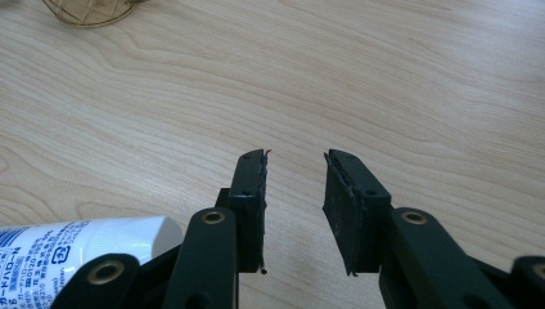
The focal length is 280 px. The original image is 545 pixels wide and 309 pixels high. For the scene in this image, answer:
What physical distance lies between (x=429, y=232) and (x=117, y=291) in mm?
66

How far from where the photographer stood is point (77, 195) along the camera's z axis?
15.4cm

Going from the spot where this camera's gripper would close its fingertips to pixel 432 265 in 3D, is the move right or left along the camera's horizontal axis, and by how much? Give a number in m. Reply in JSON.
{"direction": "right", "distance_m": 0.022}

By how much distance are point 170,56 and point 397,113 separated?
6.70 inches

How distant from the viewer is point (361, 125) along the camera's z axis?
18.2cm

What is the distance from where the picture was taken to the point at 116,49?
8.43 inches

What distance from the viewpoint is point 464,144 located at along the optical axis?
0.576 feet

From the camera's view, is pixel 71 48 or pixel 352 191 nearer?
pixel 352 191

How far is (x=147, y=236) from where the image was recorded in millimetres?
106

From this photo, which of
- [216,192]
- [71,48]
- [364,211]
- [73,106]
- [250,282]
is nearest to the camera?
[364,211]

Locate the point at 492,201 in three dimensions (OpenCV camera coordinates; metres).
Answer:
(0.125, 0.027, 0.157)

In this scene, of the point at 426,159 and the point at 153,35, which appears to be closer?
the point at 426,159

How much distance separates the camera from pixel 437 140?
17.7 centimetres

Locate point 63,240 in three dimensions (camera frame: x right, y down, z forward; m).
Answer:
(-0.080, 0.033, 0.106)

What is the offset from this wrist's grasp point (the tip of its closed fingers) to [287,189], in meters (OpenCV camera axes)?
(0.000, 0.014, 0.046)

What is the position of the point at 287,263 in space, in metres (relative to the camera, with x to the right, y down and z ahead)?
(0.008, 0.054, 0.138)

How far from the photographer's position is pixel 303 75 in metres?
0.204

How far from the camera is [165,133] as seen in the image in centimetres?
17.6

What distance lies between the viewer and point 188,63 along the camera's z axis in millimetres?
208

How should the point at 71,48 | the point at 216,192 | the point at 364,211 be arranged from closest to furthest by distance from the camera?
the point at 364,211 → the point at 216,192 → the point at 71,48

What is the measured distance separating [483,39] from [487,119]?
8.7 centimetres

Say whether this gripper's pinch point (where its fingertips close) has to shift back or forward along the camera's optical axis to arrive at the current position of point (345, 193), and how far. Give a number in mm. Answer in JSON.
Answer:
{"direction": "back", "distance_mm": 29}

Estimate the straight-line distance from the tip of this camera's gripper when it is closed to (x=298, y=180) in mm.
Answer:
50

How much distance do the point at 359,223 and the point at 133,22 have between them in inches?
9.67

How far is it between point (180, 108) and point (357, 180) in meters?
0.141

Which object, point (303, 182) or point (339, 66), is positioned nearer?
point (303, 182)

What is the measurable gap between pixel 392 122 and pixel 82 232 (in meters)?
0.178
